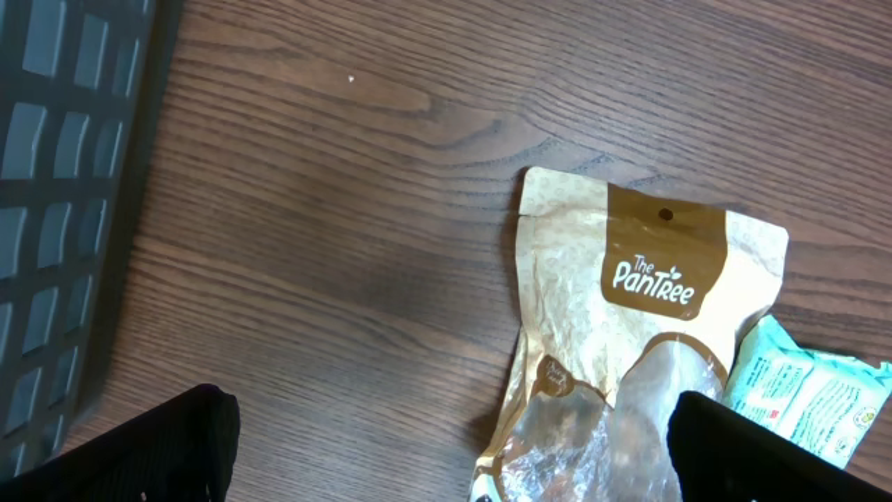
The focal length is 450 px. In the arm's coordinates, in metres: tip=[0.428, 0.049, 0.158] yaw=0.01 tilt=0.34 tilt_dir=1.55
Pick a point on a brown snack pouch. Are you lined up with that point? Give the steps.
Brown snack pouch: pixel (651, 272)
Going straight down, the gripper lands at: (442, 278)
Offset right in the image ≈ 0.105 m
Offset up in the image ≈ 0.010 m
Image right, in the arm's axes = (cos(yaw), sin(yaw)) = (cos(0.01), sin(0.01)) = (1.000, 0.010)
Image up, in the arm's axes = (-sin(yaw), cos(yaw)) = (-0.010, 1.000)
Move = offset right · image right + offset up · image up = 0.105 · (1.000, 0.010) + 0.010 · (-0.010, 1.000) = (0.105, 0.011) m
Goal = tip + move = (0.428, 0.049) + (0.105, 0.011) = (0.533, 0.060) m
Distance to move = √(0.105² + 0.011²) = 0.106 m
Lined up (within 0.02 m)? 0.106 ≥ 0.02, so no
